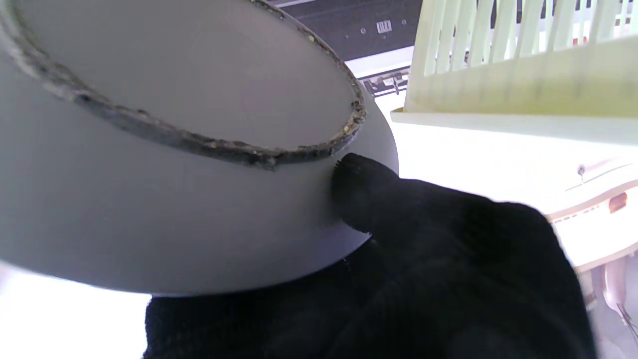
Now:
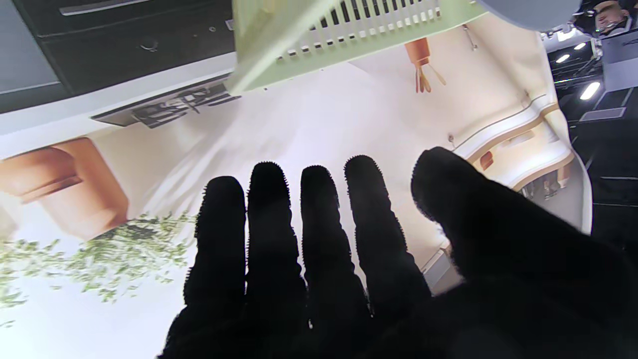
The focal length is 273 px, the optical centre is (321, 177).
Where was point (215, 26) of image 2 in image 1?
[367, 27]
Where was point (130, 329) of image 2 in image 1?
hidden
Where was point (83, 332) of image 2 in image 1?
hidden
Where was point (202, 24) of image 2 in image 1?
[358, 27]
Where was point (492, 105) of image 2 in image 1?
out of view
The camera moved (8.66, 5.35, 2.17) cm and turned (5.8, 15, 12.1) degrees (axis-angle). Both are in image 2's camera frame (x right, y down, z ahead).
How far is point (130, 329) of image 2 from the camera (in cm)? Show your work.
In image 1: hidden, so can't triangulate
Estimated depth ≈ 40.8 cm
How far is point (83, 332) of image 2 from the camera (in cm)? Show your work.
In image 1: hidden, so can't triangulate
Estimated depth ≈ 37.3 cm
